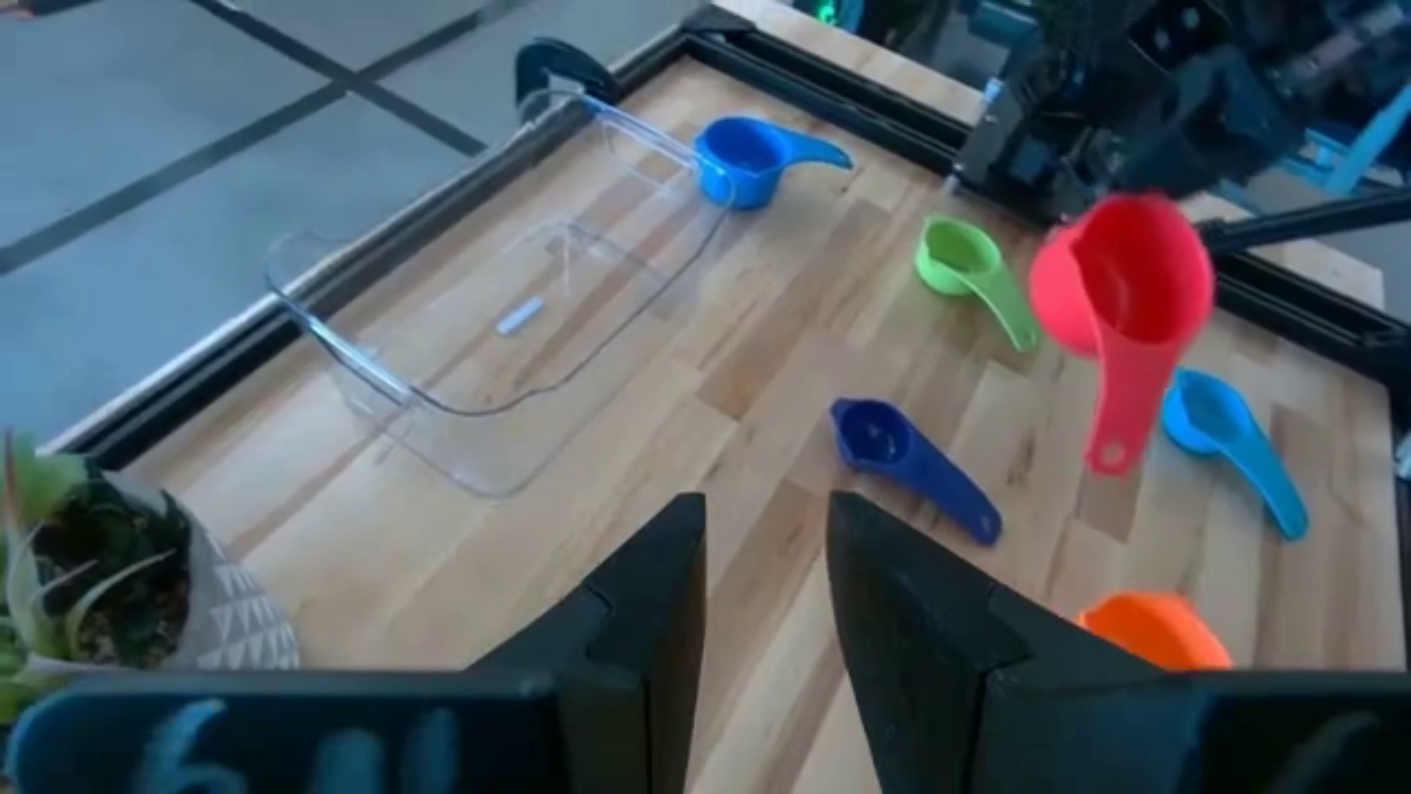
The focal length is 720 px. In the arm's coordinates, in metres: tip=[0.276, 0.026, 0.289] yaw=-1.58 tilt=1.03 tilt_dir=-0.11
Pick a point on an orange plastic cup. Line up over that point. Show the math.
Orange plastic cup: pixel (1149, 625)
Spot straight below the gripper: below the picture
Error right in the picture: about 0.286 m
Error up in the picture: about 0.102 m
Picture right, in the arm's axes = (cos(yaw), sin(yaw)) = (cos(-1.58), sin(-1.58)) = (-0.009, -1.000)
Picture up, in the arm's axes = (-sin(yaw), cos(yaw)) = (1.000, -0.009)
Move = error right * picture right + error up * picture up = 0.286 * (-0.009, -1.000) + 0.102 * (1.000, -0.009) = (0.099, -0.287) m
New position = tip + move = (0.276, 0.026) + (0.099, -0.287) = (0.375, -0.261) m
Distance to move = sqrt(0.099^2 + (-0.287)^2) = 0.304 m
Lined up to begin with (within 0.02 m)? 0.304 >= 0.02, so no
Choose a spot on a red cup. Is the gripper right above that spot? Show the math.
Red cup: pixel (1118, 276)
Spot straight below the gripper: below the picture
Error right in the picture: about 0.211 m
Error up in the picture: about 0.215 m
Picture right, in the arm's axes = (cos(yaw), sin(yaw)) = (cos(-1.58), sin(-1.58)) = (-0.009, -1.000)
Picture up, in the arm's axes = (-sin(yaw), cos(yaw)) = (1.000, -0.009)
Move = error right * picture right + error up * picture up = 0.211 * (-0.009, -1.000) + 0.215 * (1.000, -0.009) = (0.213, -0.213) m
New position = tip + move = (0.276, 0.026) + (0.213, -0.213) = (0.489, -0.187) m
Distance to move = sqrt(0.213^2 + (-0.213)^2) = 0.301 m
Lined up (within 0.02 m)? 0.301 >= 0.02, so no
